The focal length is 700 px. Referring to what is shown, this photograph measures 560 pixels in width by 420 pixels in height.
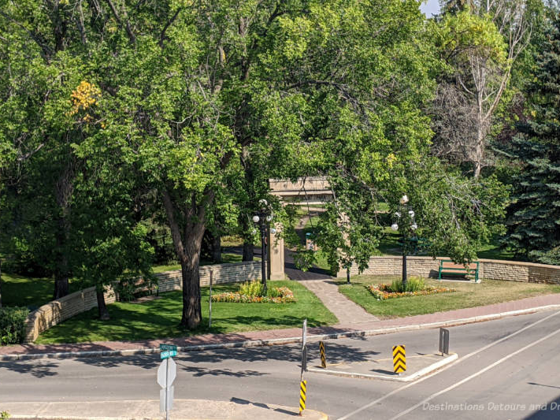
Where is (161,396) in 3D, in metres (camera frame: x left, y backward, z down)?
(2.56, -15.01, 4.01)

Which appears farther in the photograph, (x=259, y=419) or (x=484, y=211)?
(x=484, y=211)

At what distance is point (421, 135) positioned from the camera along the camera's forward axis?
2212cm

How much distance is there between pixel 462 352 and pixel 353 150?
810cm

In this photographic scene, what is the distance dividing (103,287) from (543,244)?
2199cm

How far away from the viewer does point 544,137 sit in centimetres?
3657

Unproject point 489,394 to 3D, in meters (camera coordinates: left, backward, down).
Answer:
(-5.68, -18.84, 5.00)

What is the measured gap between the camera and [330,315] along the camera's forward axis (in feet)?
96.4

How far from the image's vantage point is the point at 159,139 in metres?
20.5

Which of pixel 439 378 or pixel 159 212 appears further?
pixel 159 212

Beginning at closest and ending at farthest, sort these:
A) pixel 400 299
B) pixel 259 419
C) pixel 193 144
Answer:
pixel 259 419 → pixel 193 144 → pixel 400 299

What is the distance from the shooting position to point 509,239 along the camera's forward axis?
1433 inches

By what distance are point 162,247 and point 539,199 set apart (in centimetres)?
2069

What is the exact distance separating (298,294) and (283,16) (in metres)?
14.3

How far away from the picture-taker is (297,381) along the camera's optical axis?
20.5 meters

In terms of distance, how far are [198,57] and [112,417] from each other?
11.7m

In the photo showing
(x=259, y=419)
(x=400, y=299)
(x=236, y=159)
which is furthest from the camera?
(x=400, y=299)

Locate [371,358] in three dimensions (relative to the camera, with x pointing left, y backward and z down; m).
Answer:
(-3.02, -22.98, 4.91)

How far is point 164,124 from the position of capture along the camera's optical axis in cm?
2089

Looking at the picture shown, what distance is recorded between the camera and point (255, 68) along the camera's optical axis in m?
22.3

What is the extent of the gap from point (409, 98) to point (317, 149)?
580 centimetres

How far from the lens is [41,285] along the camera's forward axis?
35.9 m

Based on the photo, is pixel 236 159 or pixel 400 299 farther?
pixel 400 299
